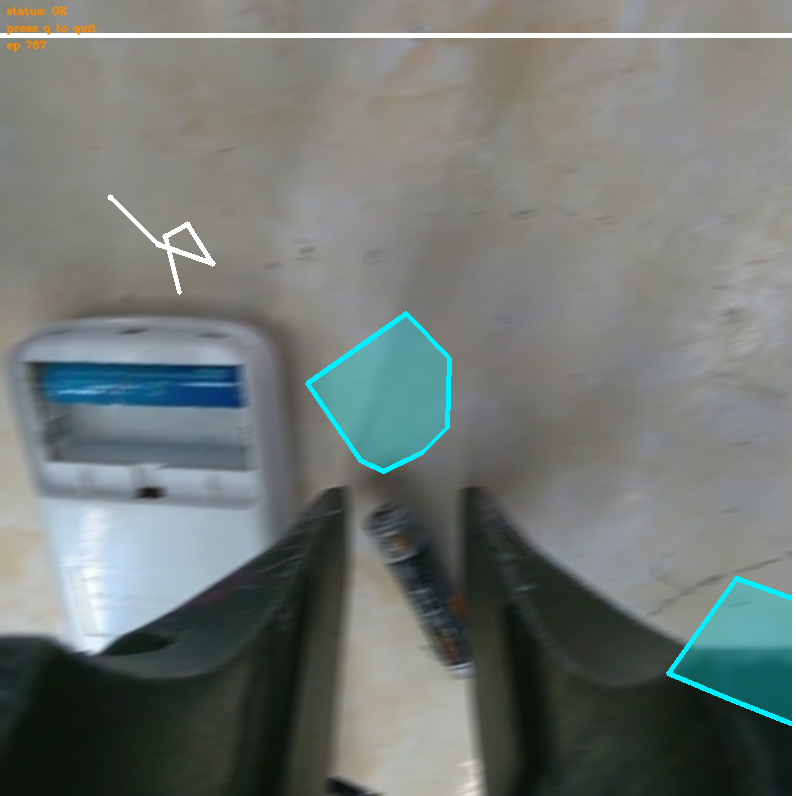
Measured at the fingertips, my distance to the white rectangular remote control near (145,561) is 55 millimetres.
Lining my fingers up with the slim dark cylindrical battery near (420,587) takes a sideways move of 3 millimetres right.
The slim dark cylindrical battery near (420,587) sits 156 millimetres from the camera.
